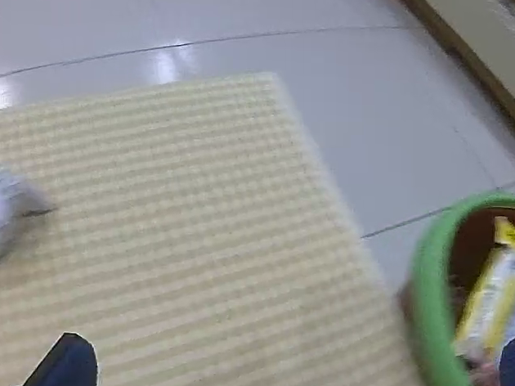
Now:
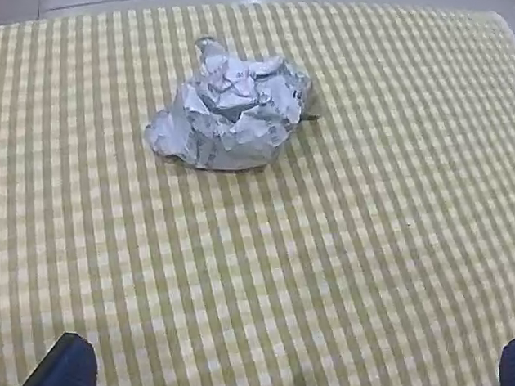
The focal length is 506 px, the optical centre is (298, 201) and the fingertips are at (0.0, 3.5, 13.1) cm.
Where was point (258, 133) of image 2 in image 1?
out of view
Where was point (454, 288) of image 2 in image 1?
[165, 356]
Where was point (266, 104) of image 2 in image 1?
out of view
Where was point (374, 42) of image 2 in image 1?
[137, 126]
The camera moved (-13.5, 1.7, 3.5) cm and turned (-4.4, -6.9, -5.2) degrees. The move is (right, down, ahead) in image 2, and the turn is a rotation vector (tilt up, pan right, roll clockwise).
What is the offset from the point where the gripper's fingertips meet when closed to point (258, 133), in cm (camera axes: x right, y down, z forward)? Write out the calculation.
In image 1: out of view, so can't triangulate
Estimated depth ~ 23.4 cm
Right of the camera = (x - centre x) * depth / focal length = (258 - 298) * 23.4 / 506 = -1.8 cm
Down from the camera = (y - centre y) * depth / focal length = (133 - 201) * 23.4 / 506 = -3.1 cm
Offset = (right, down, depth) - fingertips = (-1.8, -3.1, 23.4) - (0.0, 3.5, 13.1) = (-1.8, -6.6, 10.3) cm
Would closing now pinch that exact spot? no
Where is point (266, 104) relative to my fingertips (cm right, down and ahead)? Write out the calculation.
In image 1: out of view, so can't triangulate
Estimated depth ~ 23.1 cm
Right of the camera = (x - centre x) * depth / focal length = (266 - 298) * 23.1 / 506 = -1.5 cm
Down from the camera = (y - centre y) * depth / focal length = (104 - 201) * 23.1 / 506 = -4.4 cm
Offset = (right, down, depth) - fingertips = (-1.5, -4.4, 23.1) - (0.0, 3.5, 13.1) = (-1.5, -7.9, 10.0) cm
Would closing now pinch that exact spot? no
